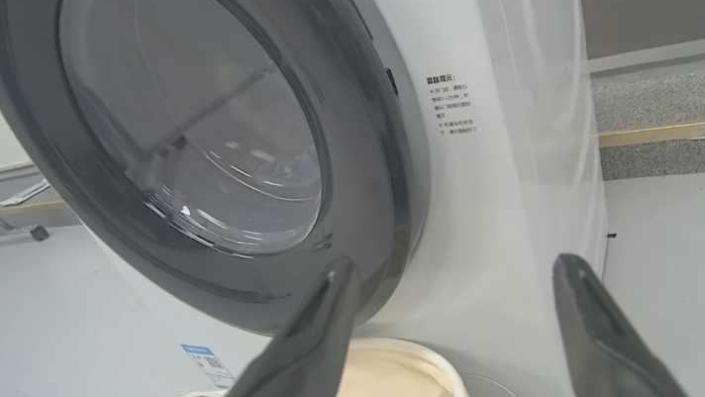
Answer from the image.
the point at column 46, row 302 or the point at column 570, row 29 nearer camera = the point at column 570, row 29
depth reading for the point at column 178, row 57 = 532 millimetres
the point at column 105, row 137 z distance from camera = 610 millimetres
